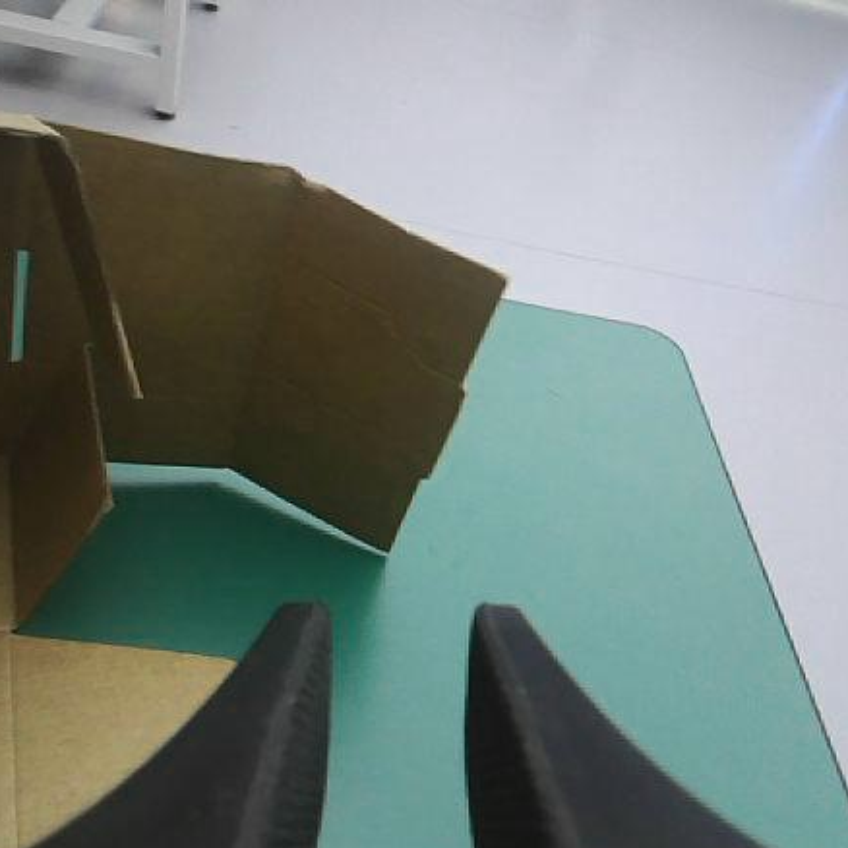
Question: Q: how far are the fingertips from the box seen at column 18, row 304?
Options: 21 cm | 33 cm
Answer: 33 cm

